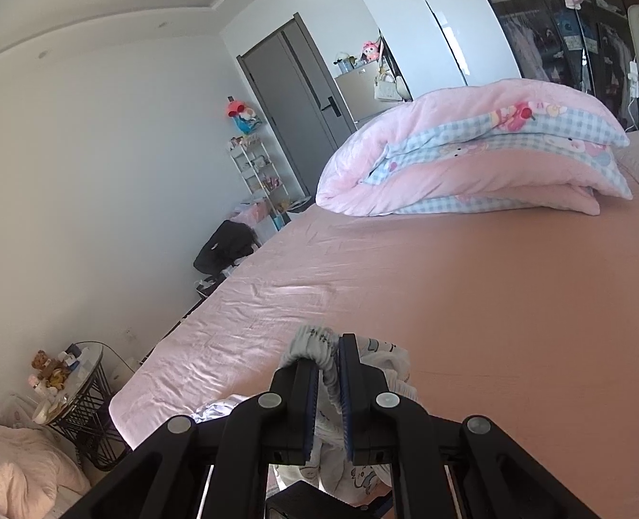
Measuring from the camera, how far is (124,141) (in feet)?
6.566

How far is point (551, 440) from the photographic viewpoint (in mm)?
202

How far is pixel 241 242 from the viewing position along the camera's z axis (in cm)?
238.2

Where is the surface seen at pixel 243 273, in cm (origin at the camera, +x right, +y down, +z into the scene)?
(-29.3, 5.4, 111.6)

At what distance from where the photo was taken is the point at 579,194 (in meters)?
0.497

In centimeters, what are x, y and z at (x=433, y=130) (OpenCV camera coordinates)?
(30.6, -35.2, 70.7)

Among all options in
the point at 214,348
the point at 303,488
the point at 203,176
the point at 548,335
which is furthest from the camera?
the point at 203,176

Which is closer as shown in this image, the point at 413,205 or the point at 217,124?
the point at 413,205

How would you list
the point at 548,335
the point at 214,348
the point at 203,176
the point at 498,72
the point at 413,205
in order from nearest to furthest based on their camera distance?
the point at 548,335
the point at 214,348
the point at 413,205
the point at 498,72
the point at 203,176

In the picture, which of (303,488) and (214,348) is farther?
(214,348)

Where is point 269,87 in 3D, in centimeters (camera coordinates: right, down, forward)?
(-56.7, -187.9, 281.9)

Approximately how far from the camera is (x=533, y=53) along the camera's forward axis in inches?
45.14

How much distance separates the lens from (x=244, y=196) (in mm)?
2904

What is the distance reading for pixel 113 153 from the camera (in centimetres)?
192.1

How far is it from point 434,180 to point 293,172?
2649 millimetres

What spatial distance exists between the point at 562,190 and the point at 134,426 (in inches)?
46.17

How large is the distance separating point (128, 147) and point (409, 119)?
2369mm

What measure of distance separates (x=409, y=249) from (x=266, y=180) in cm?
250.2

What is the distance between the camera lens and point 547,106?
484 mm

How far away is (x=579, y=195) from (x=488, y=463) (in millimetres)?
770

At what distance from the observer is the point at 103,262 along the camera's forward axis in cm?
184.9

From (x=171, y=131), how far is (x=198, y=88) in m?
0.640

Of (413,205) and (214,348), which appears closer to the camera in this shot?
(214,348)
